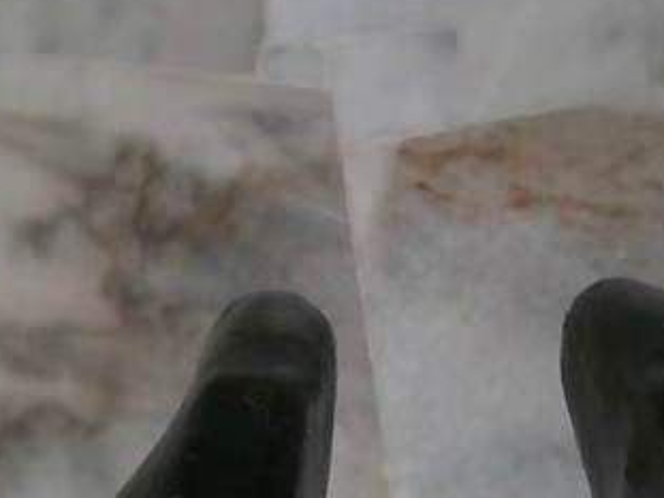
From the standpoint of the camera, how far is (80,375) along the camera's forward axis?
0.695 meters

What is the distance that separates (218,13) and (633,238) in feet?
1.303

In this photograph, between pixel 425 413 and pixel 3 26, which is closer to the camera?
pixel 425 413

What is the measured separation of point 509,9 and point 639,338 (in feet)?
2.215

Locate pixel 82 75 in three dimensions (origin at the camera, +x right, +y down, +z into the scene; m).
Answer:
(-0.215, -0.149, 0.772)

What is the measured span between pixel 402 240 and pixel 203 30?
256 mm

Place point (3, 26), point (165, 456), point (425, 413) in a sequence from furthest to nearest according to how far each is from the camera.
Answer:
point (3, 26)
point (425, 413)
point (165, 456)

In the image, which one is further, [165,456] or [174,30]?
[174,30]

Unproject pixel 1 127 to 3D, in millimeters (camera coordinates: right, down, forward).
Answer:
(-286, -104, 777)

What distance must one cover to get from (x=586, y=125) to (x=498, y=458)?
0.273 meters

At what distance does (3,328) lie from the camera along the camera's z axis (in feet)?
2.351

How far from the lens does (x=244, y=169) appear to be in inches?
28.12

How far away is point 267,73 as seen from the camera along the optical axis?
2.408 ft

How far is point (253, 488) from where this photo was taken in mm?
63

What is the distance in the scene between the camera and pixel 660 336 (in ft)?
0.264

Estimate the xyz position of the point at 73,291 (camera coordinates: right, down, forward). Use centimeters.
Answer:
(-20.8, 3.6, 71.3)

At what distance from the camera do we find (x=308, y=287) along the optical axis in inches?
26.93

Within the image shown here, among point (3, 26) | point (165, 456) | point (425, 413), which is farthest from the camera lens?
point (3, 26)

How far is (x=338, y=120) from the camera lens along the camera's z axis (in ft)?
2.338

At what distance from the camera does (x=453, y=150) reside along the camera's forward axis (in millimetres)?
693

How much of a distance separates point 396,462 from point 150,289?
240 mm

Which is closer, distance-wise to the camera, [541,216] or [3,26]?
[541,216]

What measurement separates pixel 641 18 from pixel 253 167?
341 mm
